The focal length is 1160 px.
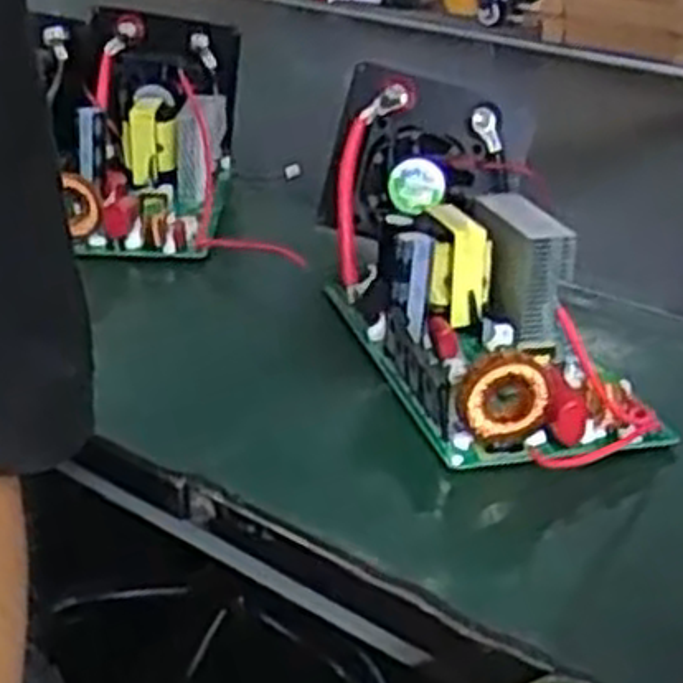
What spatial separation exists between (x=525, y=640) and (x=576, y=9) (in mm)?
1270

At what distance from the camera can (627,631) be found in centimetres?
33.7

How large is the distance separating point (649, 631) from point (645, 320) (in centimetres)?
26.7

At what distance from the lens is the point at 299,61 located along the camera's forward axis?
6.186ft

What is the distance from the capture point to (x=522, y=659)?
1.071 feet

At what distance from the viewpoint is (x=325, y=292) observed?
0.577 m

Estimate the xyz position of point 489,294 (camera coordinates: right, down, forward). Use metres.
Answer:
(0.068, -0.021, 0.530)

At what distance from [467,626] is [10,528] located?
133 mm

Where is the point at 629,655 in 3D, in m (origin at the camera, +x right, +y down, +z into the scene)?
(0.081, 0.088, 0.319)

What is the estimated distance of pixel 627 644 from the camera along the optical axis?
0.328 metres

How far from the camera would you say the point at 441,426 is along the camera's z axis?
1.418 ft

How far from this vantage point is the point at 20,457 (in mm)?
322

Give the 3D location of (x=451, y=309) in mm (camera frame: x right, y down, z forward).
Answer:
(50, -14, 518)

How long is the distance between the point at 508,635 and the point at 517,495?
0.292 feet

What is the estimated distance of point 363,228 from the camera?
1.958ft

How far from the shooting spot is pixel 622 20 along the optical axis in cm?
140.6

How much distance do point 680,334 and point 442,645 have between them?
0.885 feet
